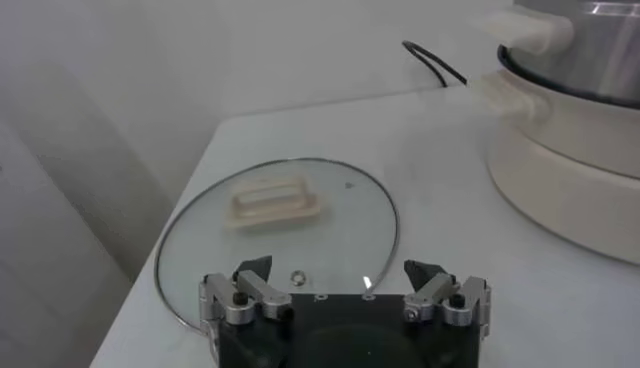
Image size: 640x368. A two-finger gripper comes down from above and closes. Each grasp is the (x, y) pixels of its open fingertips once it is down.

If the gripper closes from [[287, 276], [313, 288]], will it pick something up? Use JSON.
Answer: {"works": true}

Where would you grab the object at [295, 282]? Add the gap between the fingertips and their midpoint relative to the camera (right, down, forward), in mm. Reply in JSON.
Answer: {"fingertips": [[281, 288], [317, 277]], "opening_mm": 35, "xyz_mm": [-22, 95, 320]}

